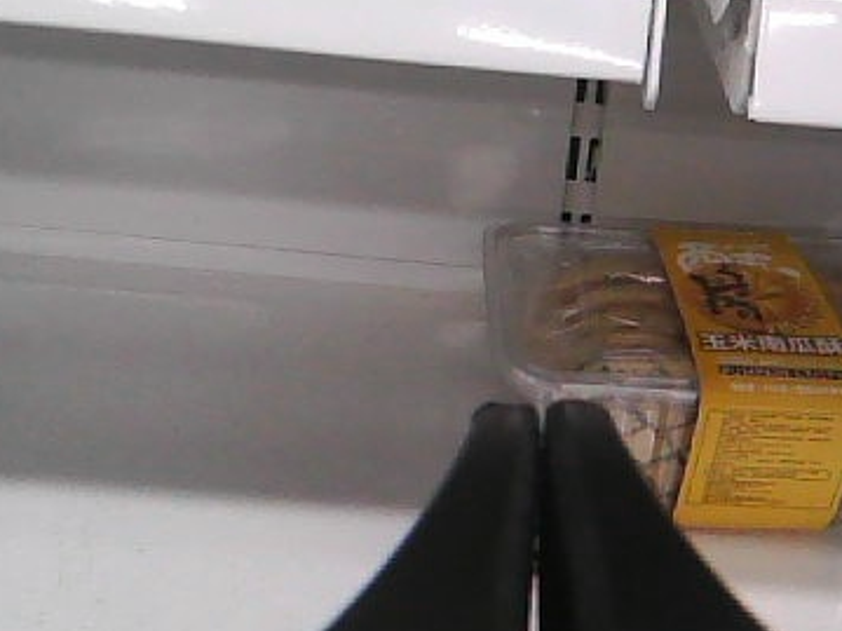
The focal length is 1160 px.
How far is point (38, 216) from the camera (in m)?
0.70
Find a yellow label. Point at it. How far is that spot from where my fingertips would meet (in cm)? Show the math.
Where the fingertips would meet: pixel (550, 491), depth ≈ 12.0 cm
Yellow label: pixel (784, 385), depth ≈ 48.5 cm
Ahead = object depth - fingertip depth = 48.5 - 12.0 = 36.5 cm
Right of the fingertips ≈ 9.8 cm
Down from the fingertips ≈ 4.7 cm
Total distance = sqrt(ahead^2 + right^2 + down^2) = sqrt(36.5^2 + 9.8^2 + 4.7^2) = 38.1 cm
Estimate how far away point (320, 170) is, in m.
0.68
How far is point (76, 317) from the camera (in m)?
0.65
